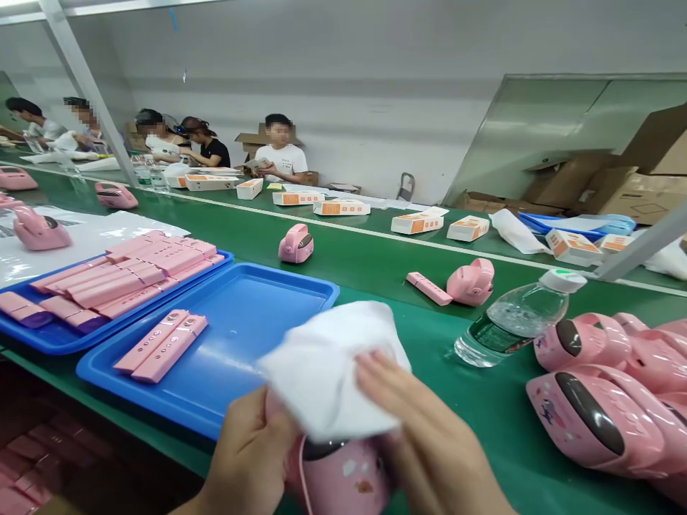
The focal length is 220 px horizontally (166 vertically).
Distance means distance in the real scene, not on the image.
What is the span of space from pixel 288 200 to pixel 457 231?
74.1cm

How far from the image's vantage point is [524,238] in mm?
909

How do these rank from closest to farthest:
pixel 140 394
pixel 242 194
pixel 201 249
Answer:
1. pixel 140 394
2. pixel 201 249
3. pixel 242 194

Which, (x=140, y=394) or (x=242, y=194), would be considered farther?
(x=242, y=194)

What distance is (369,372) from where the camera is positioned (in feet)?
0.560

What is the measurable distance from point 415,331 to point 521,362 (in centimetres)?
16.5

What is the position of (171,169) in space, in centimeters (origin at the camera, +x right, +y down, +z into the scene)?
(-106.3, -71.8, 131.0)

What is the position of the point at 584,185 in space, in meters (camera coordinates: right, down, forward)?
(2.330, -0.934, 2.352)

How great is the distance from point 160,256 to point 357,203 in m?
0.829

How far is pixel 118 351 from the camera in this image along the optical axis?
289 mm

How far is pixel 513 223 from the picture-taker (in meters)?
0.949

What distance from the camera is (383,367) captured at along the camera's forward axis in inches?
7.13

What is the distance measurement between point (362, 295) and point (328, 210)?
614mm

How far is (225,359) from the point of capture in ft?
1.047

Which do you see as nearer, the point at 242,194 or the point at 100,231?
the point at 100,231

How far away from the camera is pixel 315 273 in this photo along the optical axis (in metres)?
0.572

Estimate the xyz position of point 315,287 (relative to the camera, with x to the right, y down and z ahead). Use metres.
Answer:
(-0.060, 0.082, 0.460)

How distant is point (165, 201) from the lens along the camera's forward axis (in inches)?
42.54

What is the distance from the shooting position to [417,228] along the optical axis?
88.3cm

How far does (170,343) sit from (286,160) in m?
1.892

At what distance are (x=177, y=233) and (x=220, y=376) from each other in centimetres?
54.4

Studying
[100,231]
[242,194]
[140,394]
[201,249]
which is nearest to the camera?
[140,394]

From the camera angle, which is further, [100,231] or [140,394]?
[100,231]
